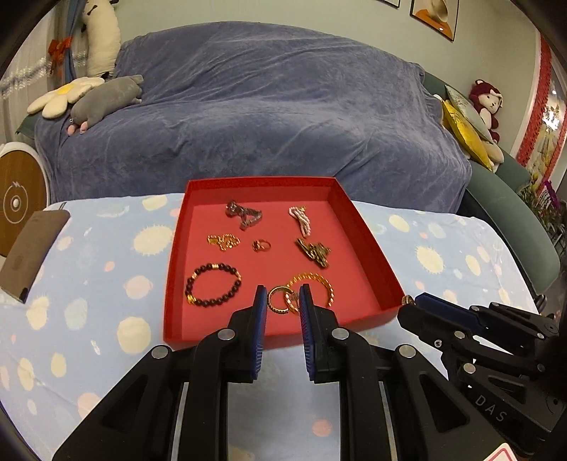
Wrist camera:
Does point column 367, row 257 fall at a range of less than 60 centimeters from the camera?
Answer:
yep
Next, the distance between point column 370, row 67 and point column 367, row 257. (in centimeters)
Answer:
131.9 centimeters
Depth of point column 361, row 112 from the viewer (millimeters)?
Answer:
902 millimeters
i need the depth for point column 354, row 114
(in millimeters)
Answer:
877 millimeters
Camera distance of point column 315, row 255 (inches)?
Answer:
11.3 inches
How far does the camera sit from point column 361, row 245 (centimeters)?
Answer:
28.8 centimeters
